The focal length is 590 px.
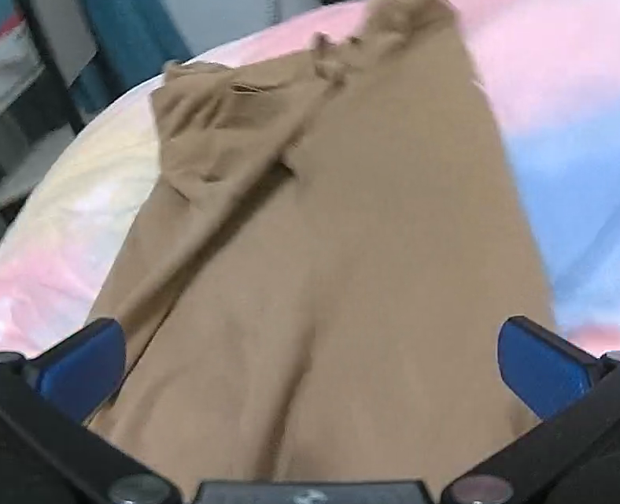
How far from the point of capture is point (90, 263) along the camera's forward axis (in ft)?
1.544

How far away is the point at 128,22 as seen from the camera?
67.20 inches

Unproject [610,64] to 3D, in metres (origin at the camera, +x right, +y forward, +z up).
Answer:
(0.219, 0.369, 0.131)

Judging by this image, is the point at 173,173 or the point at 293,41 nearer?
the point at 173,173

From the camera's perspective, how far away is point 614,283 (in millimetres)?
258

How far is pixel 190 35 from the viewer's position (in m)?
1.834

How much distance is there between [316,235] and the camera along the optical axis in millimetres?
354

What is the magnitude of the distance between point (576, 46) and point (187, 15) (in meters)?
1.649

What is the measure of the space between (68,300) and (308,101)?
252 mm

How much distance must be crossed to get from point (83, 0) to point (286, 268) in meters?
1.516

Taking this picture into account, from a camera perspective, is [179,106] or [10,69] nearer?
[179,106]

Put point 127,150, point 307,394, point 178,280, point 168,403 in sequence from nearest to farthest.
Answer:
point 307,394
point 168,403
point 178,280
point 127,150

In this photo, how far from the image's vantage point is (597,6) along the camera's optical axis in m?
0.412

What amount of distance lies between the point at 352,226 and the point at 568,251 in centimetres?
12.5

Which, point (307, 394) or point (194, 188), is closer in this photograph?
point (307, 394)

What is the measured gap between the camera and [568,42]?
400mm

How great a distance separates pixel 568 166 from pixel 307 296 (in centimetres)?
17.4

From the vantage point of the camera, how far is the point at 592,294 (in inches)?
10.24

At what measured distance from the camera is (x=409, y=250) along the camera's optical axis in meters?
0.311

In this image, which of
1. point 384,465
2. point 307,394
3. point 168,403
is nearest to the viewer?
point 384,465

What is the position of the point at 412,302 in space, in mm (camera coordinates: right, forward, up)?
(50, 284, -25)

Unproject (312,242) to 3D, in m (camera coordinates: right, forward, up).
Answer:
(0.002, 0.350, 0.005)

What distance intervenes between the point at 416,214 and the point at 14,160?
1991 millimetres
